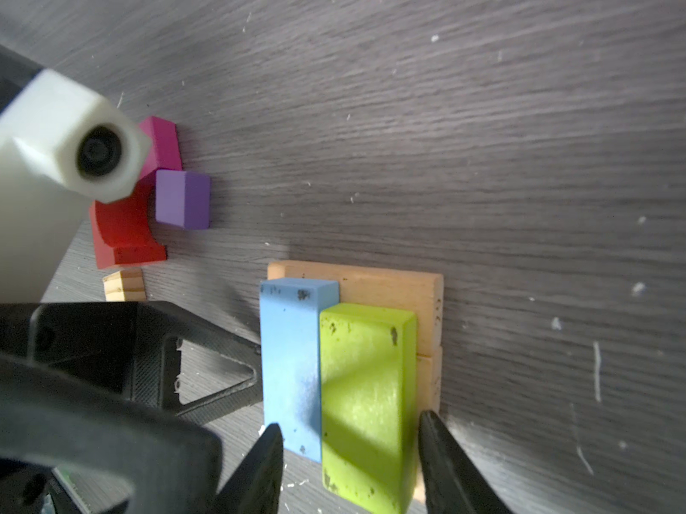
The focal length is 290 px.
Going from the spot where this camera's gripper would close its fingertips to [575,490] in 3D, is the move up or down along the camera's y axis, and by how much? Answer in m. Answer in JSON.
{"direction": "down", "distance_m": 0.017}

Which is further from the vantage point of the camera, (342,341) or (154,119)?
(154,119)

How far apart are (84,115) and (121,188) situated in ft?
0.10

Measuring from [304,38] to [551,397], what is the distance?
0.16m

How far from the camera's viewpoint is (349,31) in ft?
0.38

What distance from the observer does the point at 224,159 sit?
162mm

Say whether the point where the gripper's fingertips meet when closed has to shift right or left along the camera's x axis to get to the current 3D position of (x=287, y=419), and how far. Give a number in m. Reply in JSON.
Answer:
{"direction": "left", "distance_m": 0.023}

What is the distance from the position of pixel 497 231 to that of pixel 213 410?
145 mm

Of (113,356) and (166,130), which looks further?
(166,130)

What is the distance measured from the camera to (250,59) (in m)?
0.15

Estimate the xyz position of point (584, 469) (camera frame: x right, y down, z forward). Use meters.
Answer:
(0.074, 0.061, 0.085)

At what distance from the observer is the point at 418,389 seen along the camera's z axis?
95 mm

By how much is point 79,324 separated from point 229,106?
0.12 metres

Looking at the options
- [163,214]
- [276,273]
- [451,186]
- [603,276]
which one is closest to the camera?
[603,276]

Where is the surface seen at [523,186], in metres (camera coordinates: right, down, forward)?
(0.057, -0.021, 0.089)

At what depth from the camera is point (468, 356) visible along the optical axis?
10.1 centimetres

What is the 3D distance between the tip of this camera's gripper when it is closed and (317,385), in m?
0.02

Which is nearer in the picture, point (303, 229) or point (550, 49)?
point (550, 49)

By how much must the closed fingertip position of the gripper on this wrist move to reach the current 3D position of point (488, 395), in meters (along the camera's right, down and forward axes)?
(0.048, -0.005, 0.004)

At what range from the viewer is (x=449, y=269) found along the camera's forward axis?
0.336 ft

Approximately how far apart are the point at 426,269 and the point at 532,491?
7.7cm

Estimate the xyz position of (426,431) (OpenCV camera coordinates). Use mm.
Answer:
(24, 47, 81)

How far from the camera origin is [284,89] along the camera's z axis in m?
0.14

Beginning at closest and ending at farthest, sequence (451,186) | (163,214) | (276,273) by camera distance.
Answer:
1. (451,186)
2. (276,273)
3. (163,214)

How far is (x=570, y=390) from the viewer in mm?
86

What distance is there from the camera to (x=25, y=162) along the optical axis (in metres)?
0.09

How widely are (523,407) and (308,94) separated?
0.466 ft
